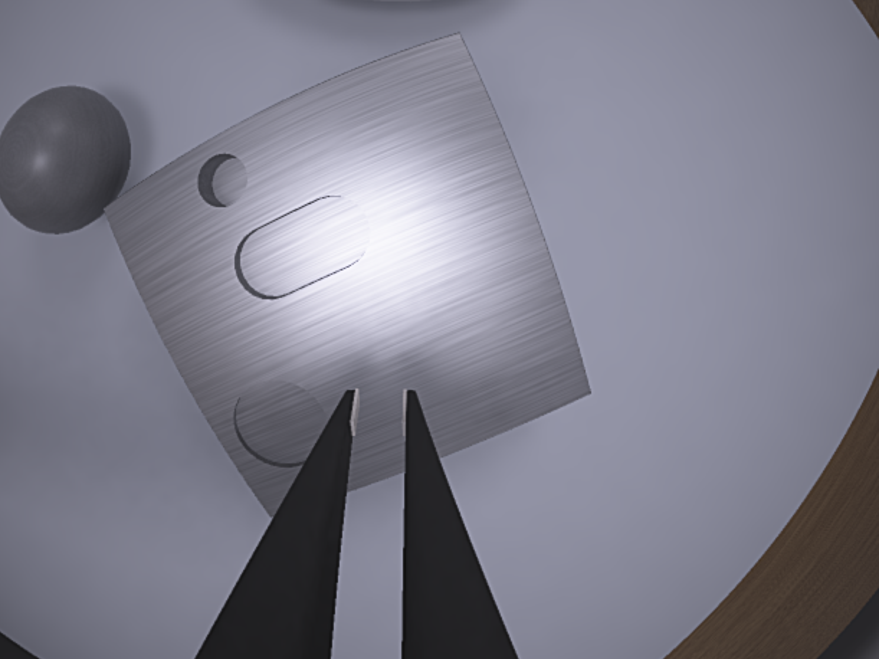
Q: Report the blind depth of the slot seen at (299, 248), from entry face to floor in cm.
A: about 0.7 centimeters
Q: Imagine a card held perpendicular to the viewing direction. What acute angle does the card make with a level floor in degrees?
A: about 16°
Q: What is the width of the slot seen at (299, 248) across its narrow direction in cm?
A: about 2.6 centimeters
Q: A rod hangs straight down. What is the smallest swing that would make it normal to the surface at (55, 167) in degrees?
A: about 37°
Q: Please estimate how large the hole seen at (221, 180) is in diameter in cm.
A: about 1.9 centimeters
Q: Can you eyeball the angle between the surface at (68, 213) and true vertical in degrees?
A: about 25°
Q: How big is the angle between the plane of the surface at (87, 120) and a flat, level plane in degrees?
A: about 62°
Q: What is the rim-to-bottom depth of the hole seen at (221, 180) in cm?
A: about 1.5 centimeters
